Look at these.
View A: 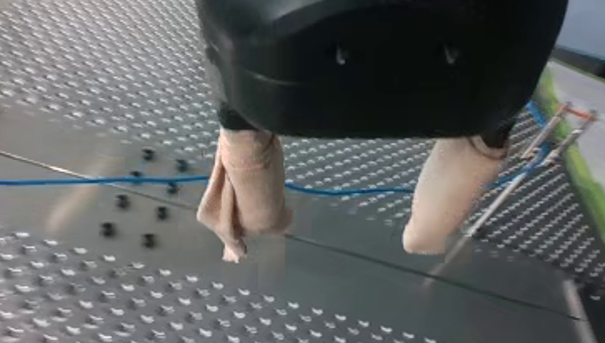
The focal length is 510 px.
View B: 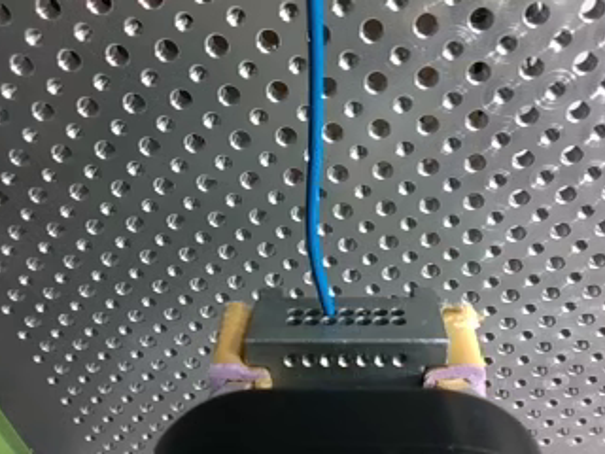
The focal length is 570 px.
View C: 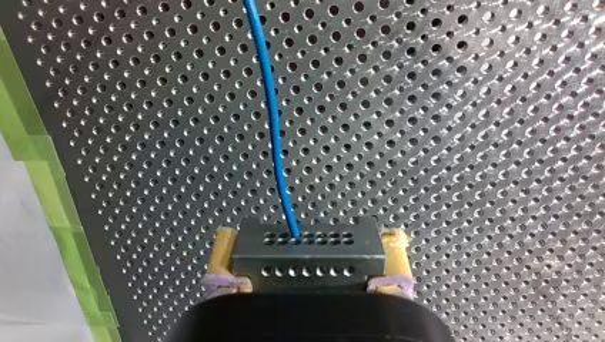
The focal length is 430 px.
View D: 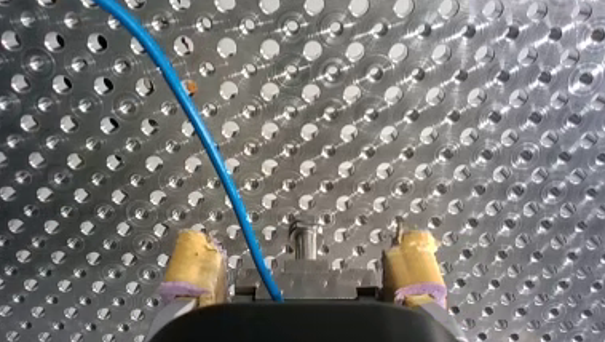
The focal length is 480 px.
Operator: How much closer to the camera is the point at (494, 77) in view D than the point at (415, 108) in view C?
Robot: 147 millimetres
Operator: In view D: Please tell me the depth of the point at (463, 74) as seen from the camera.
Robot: Approximately 231 millimetres
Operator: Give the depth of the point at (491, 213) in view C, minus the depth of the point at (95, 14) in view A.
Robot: -175 millimetres
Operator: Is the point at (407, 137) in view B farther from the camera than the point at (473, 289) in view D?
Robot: No
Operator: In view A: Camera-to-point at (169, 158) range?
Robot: Approximately 459 millimetres
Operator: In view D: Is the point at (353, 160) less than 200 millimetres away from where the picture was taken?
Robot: No
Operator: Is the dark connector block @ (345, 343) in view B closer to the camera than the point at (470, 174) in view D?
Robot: Yes
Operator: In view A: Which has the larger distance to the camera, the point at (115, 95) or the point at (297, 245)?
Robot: The point at (115, 95)
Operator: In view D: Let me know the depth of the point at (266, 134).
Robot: Approximately 243 millimetres
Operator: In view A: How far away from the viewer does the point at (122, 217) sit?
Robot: Approximately 397 millimetres
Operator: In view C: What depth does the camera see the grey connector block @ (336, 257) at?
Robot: Approximately 109 millimetres
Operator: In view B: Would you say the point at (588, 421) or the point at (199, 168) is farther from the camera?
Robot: The point at (588, 421)
